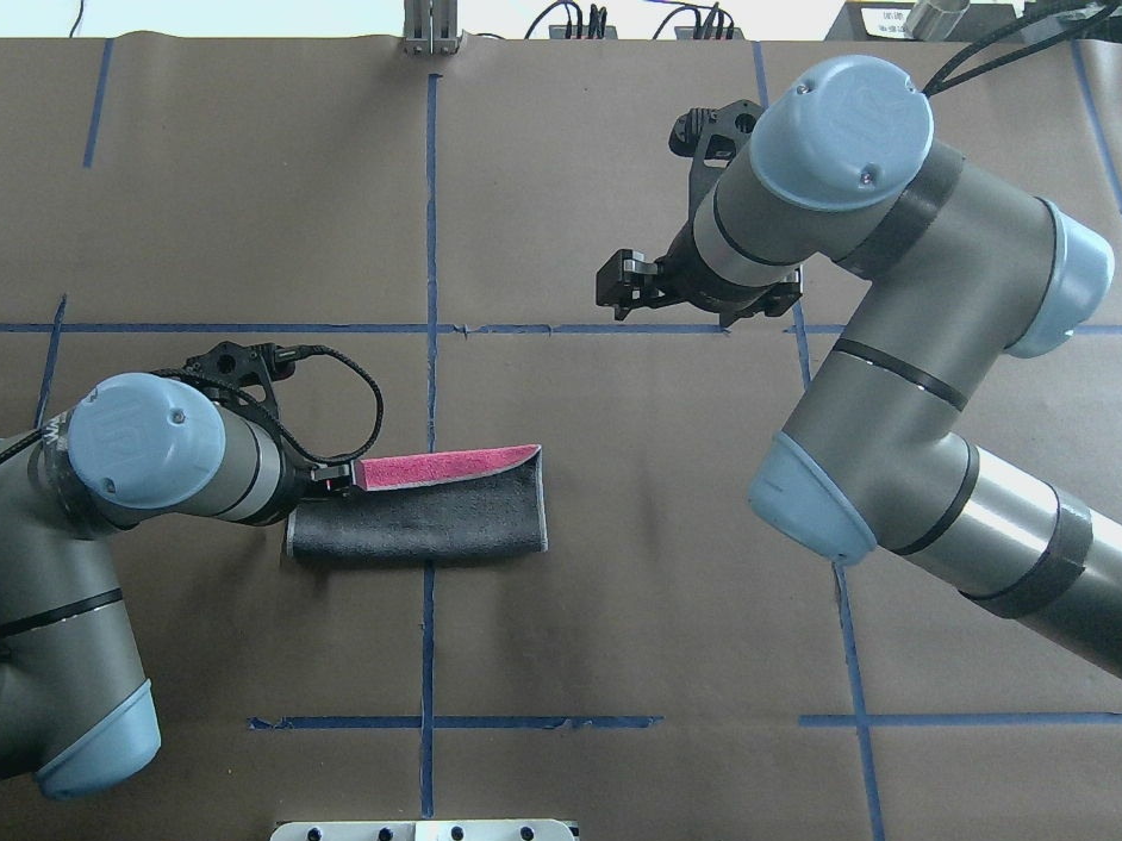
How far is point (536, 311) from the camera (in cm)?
90.2
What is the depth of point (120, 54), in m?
1.023
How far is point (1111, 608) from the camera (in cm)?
43.9
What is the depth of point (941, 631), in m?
0.791
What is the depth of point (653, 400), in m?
0.865
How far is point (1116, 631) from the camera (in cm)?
44.3
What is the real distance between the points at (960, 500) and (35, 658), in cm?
52.6
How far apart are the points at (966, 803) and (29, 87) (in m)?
1.251
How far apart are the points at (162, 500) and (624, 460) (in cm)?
50.1
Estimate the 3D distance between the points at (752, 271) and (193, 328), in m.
0.597
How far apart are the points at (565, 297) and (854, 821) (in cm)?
56.8
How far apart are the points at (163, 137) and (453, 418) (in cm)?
49.0
